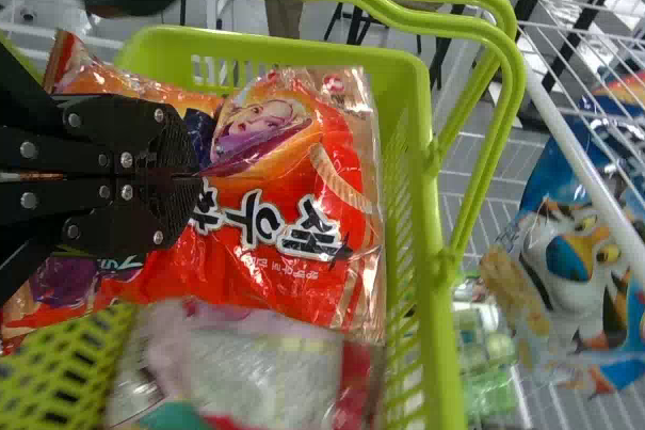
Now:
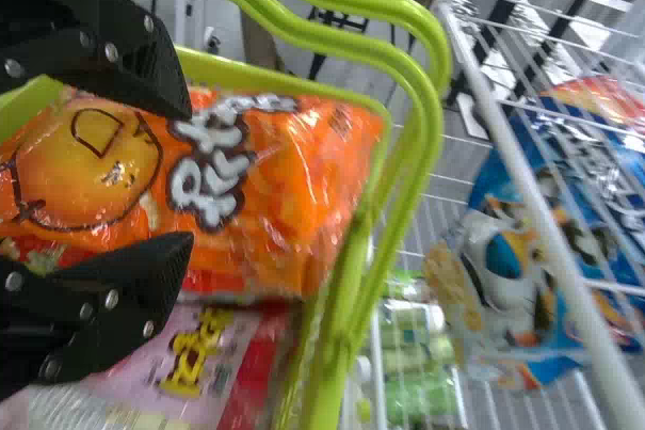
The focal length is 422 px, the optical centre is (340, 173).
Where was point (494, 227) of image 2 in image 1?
[553, 230]
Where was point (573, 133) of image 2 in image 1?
[632, 132]
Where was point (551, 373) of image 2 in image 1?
[625, 377]
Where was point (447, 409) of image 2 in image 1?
[509, 409]
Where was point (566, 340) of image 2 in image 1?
[640, 345]
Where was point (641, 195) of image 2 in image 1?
out of view
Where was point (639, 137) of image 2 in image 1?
out of view
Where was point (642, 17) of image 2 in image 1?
out of view
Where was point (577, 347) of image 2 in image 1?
out of view
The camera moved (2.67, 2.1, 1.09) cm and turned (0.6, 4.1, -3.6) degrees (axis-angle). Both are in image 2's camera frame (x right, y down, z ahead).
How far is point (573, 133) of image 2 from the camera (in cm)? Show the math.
Same point in image 1: (632, 132)
Lens distortion: small
With the camera's turn undone = (632, 132) rotated by (-0.6, -4.1, 3.6) degrees = (591, 155)
Parallax in y = 155 - 133 = 22 px
Pixels from centre = 155 - 173 = -18 px
Depth = (focal length · move down - pixels from centre · move ahead) / parallax = (422 · 2.1 - (-18) · 1.09) / 22 = (886.2 - (-19.62)) / 22 = 905.82 / 22 = 41.2 cm
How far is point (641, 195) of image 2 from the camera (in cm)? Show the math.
Same point in image 1: out of view, so can't triangulate
Estimated depth ≈ 36.5 cm
